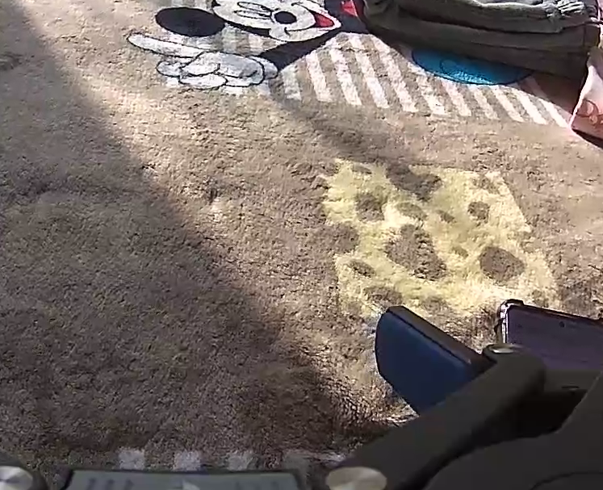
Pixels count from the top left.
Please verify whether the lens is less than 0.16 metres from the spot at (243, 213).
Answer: No.
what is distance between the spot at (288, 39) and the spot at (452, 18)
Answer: 0.161 metres.
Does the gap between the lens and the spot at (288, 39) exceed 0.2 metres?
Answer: Yes.
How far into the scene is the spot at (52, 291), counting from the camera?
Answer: 0.292 metres.
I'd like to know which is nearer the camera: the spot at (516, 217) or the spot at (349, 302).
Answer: The spot at (349, 302).
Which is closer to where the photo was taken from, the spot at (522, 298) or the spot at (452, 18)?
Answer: The spot at (522, 298).
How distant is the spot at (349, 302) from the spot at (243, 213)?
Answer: 0.085 metres.
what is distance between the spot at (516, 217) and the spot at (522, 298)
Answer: 0.072 metres.
